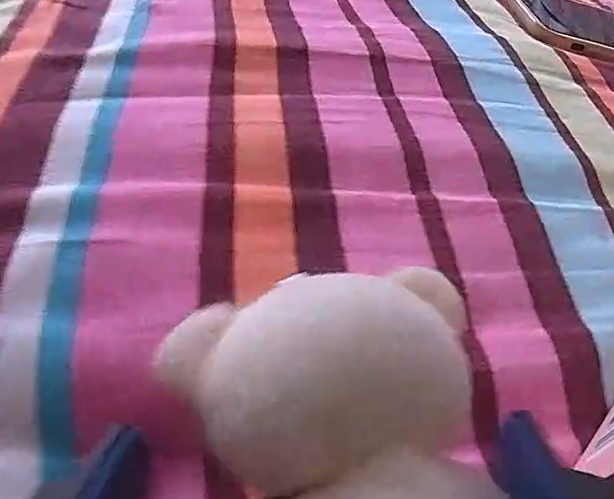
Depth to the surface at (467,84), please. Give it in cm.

21.7 centimetres

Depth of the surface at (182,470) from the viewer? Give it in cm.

10.3 centimetres

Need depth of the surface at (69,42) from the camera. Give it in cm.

20.5 centimetres

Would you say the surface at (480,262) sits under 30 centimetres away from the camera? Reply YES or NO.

YES

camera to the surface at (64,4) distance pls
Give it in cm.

23.1 centimetres

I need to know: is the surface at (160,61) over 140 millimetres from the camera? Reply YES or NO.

YES

